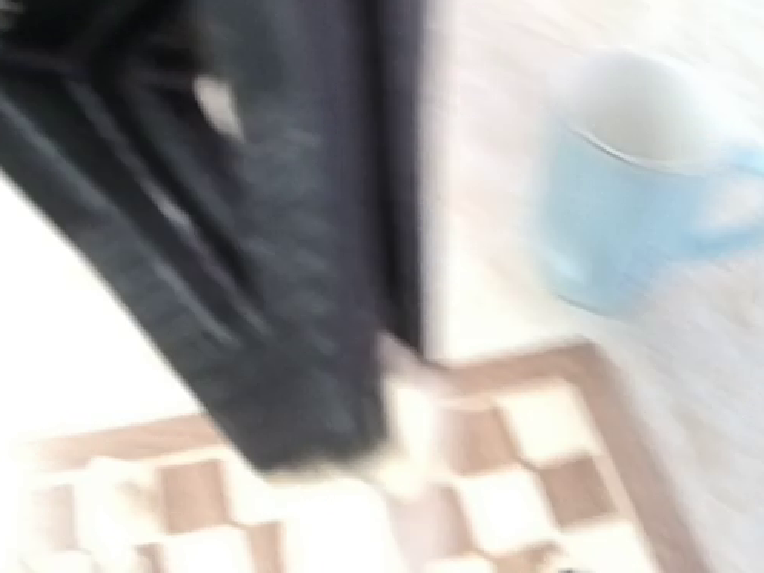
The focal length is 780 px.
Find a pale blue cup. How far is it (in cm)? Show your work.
Pixel: (658, 108)
Edges: (538, 216), (734, 122)
Size in pixels = √((734 − 538)² + (216 − 122)²) = 217 px
True size ≈ 9.8 cm
Distance = focal length × true size ÷ size in pixels = 780 × 9.8 ÷ 217 = 35.2 cm
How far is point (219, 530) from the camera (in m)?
0.285
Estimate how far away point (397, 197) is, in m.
0.088
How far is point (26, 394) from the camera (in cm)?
35.6
